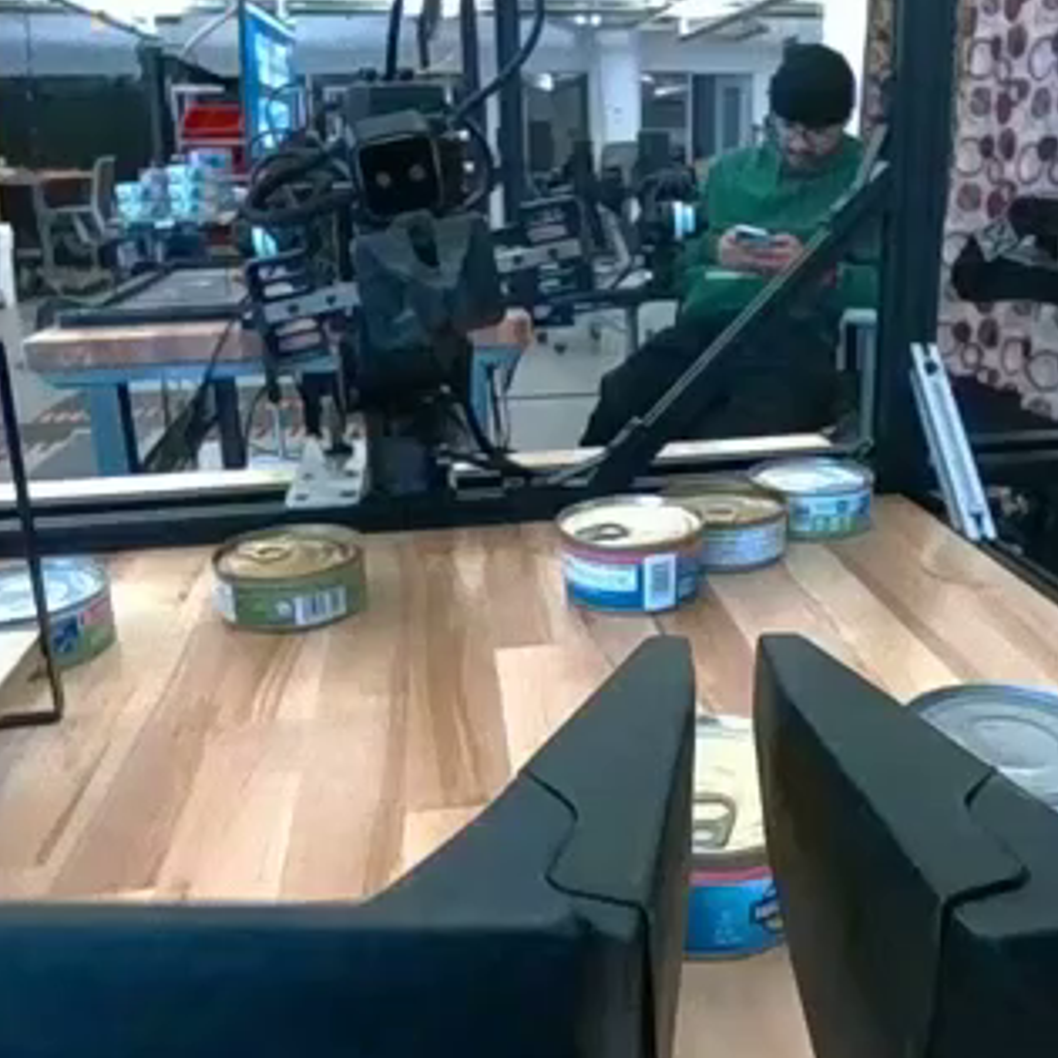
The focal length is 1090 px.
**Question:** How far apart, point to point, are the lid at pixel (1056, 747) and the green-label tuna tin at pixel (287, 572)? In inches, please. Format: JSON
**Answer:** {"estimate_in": 15.7}

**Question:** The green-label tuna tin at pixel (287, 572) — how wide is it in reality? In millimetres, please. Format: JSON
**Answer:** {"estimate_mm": 78}

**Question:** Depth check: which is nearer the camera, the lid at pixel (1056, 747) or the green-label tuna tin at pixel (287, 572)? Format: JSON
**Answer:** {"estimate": "lid"}

